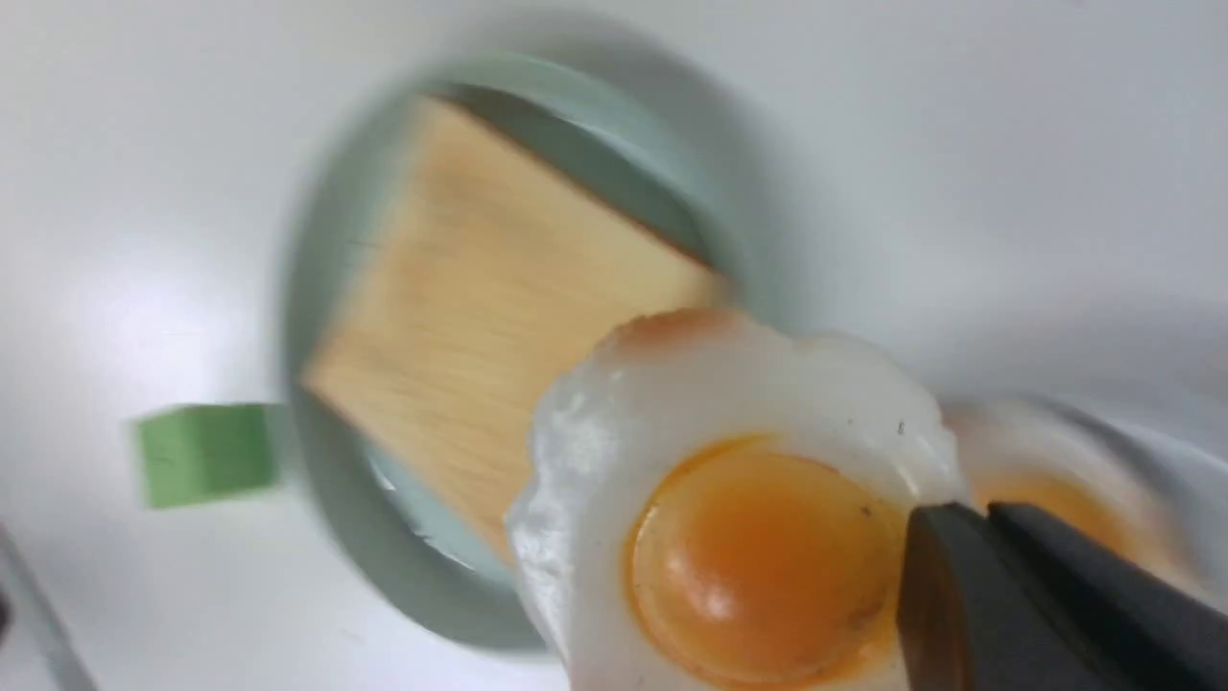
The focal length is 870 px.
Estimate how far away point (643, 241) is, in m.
0.251
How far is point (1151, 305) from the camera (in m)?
0.213
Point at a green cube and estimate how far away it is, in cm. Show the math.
Location: (206, 452)
Endpoints: (199, 405), (212, 498)
Size in pixels = sqrt((212 - 199)^2 + (498 - 405)^2) = 94 px
Actual size: about 3.6 cm
Distance from the camera = focal length * actual size / size in pixels = 870 * 3.6 / 94 = 33.3 cm
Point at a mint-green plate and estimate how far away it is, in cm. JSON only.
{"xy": [419, 555], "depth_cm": 31.1}
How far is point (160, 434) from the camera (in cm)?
32.8
